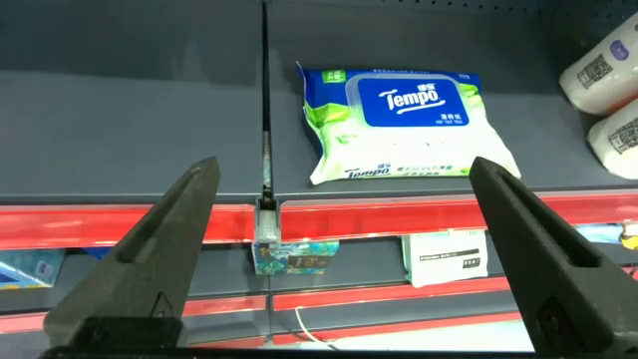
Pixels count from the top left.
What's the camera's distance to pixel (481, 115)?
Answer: Pixel (481, 115) sits about 298 mm away.
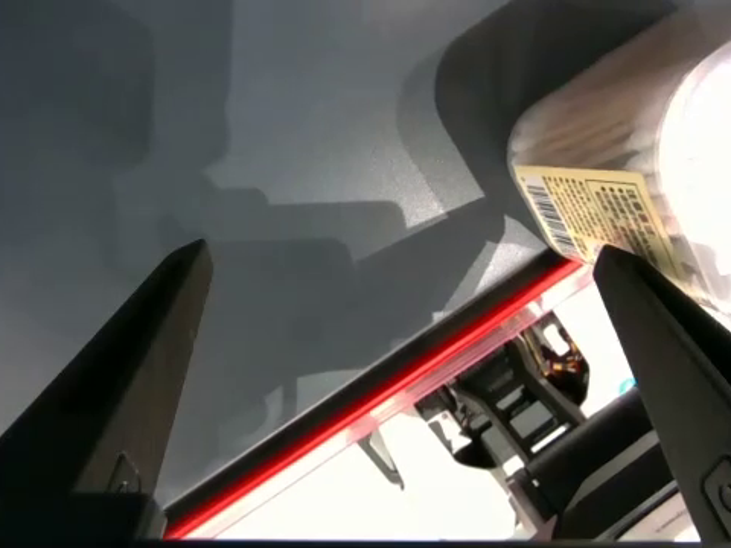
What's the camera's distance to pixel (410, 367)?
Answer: Pixel (410, 367) sits about 181 mm away.
